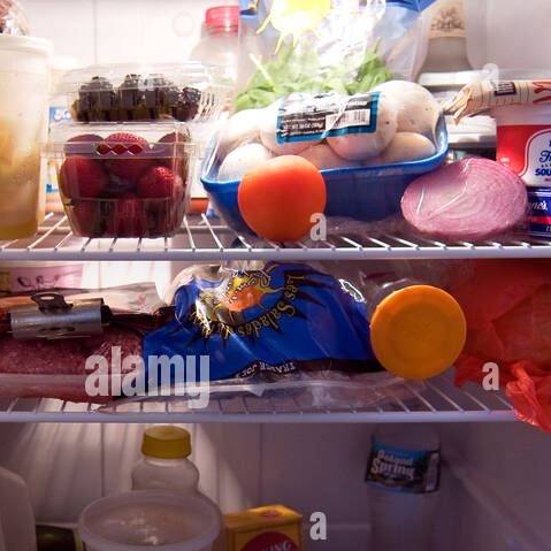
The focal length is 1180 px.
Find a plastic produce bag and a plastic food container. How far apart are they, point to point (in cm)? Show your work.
Plastic produce bag: at (334, 21), depth: about 97.3 cm
Plastic food container: at (341, 188), depth: about 87.8 cm
Offset across the image: about 15.7 cm
Depth offset = 97.3 - 87.8 = 9.5 cm
Distance = sqrt(offset across the image^2 + depth offset^2) = sqrt(15.7^2 + 9.5^2) = 18.4 cm
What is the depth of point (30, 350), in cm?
92.3
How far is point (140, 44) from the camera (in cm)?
115.4
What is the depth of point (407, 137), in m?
0.874
